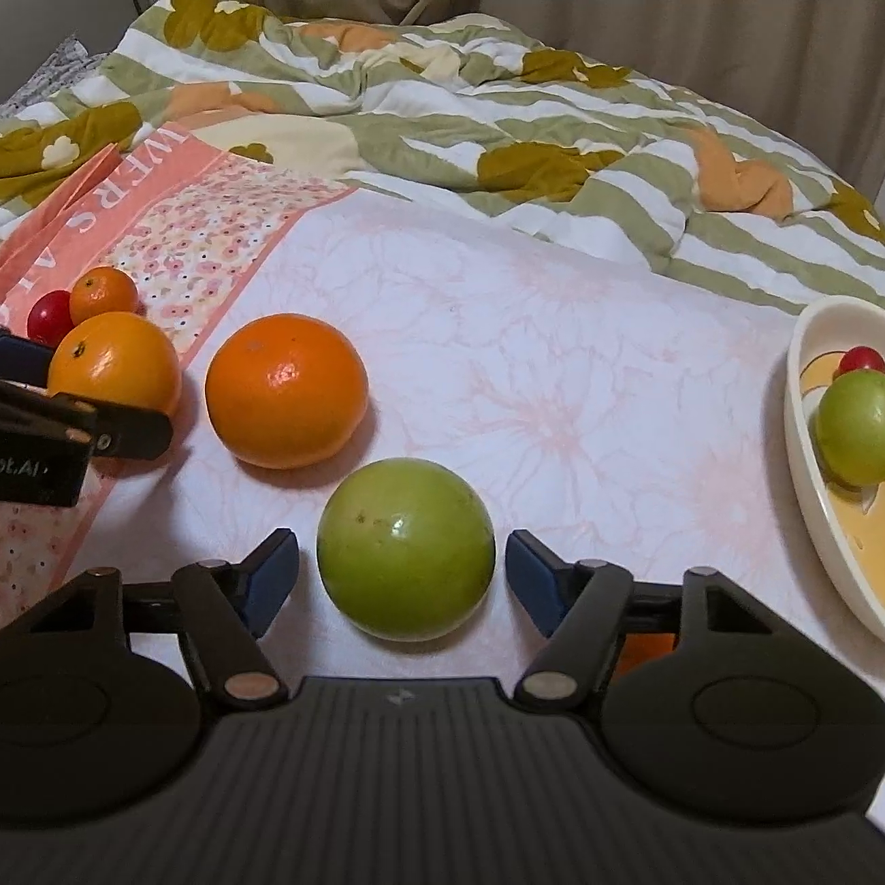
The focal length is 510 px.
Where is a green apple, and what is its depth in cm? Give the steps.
Location: (404, 539)
Edge pixels: (316, 549), (495, 549)
Size in the image = 495 - 316 = 179 px
True size: about 4.7 cm
Depth = focal length * true size / size in the image = 510 * 4.7 / 179 = 13.4 cm
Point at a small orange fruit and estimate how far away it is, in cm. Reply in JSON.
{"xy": [287, 385], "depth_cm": 16.1}
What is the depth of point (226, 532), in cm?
17.6
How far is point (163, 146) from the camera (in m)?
0.322
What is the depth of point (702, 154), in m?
0.573
